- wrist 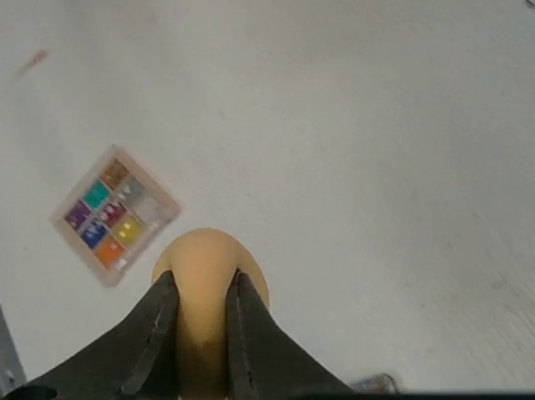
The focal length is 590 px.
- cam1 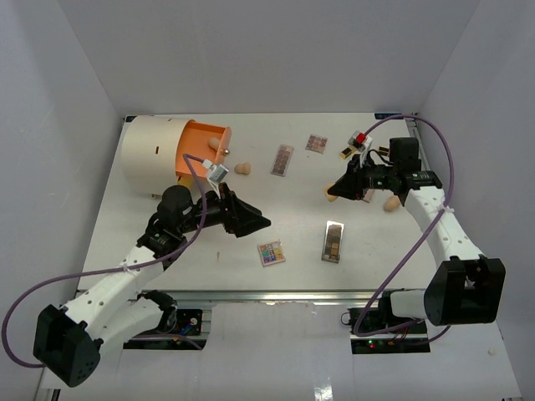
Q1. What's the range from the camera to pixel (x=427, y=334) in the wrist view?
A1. 0.318m

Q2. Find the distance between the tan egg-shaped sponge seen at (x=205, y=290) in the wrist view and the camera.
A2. 0.127m

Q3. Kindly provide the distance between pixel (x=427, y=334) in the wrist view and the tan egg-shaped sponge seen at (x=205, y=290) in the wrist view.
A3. 0.221m

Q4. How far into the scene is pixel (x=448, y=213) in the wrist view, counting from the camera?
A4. 0.332m

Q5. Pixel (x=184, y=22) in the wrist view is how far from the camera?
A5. 0.428m

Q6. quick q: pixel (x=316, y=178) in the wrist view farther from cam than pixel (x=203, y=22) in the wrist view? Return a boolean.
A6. False

